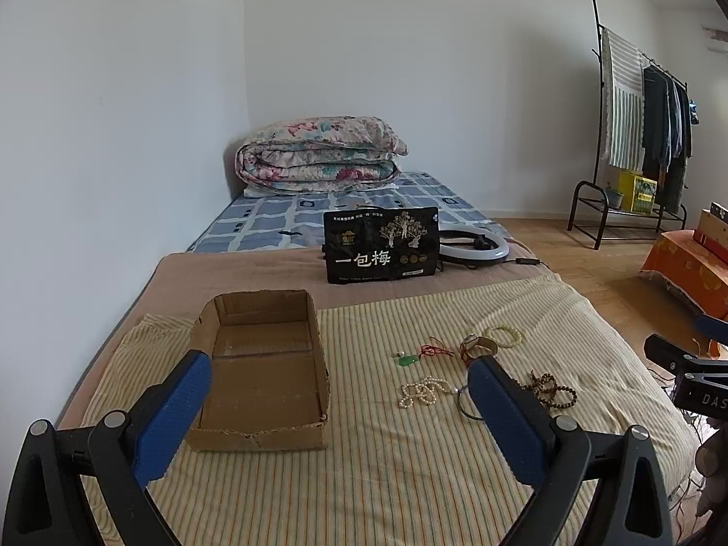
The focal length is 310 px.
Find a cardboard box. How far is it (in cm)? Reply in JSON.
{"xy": [269, 393], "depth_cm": 37.6}
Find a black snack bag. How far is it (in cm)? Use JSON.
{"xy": [367, 243], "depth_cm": 61.1}
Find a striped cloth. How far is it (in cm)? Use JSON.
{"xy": [415, 493], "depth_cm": 25.0}
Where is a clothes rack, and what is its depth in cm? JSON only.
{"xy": [597, 238], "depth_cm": 143.7}
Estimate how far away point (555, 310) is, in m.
0.487
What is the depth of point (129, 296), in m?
0.566
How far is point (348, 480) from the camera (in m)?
0.272
